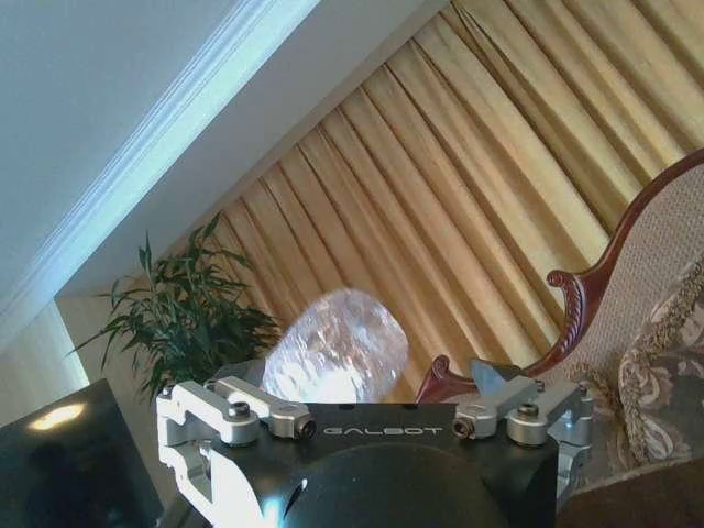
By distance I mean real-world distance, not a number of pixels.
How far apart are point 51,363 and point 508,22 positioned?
3.19m

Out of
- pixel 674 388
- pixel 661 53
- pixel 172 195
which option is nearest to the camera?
pixel 674 388

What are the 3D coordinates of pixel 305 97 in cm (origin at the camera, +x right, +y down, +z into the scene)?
(-20.9, -84.8, 214.8)

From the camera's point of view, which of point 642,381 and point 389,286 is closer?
point 642,381

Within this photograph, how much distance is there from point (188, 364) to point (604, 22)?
2.45 metres

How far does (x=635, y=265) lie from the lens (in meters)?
1.40

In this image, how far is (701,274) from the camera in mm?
1144

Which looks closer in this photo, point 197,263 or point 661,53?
point 661,53

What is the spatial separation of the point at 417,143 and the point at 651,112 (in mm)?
1037

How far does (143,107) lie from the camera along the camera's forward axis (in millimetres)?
1983

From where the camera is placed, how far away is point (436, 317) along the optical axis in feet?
7.54

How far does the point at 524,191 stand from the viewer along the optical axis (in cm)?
205.1

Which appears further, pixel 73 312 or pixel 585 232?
pixel 73 312

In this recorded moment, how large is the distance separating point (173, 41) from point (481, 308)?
1856 mm

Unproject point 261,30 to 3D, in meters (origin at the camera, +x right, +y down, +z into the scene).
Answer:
(-0.346, -0.955, 1.725)

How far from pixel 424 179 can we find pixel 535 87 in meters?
0.67

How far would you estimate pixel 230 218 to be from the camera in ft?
9.51

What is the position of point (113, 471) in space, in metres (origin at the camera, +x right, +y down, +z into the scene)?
(-1.169, 1.028, 2.136)

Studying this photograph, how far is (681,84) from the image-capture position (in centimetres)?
177.9

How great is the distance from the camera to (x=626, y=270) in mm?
1422

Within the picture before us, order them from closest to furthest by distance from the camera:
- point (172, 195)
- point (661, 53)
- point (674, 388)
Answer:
point (674, 388)
point (661, 53)
point (172, 195)

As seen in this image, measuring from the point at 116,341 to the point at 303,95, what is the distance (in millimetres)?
1893

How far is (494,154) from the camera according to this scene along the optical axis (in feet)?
6.90
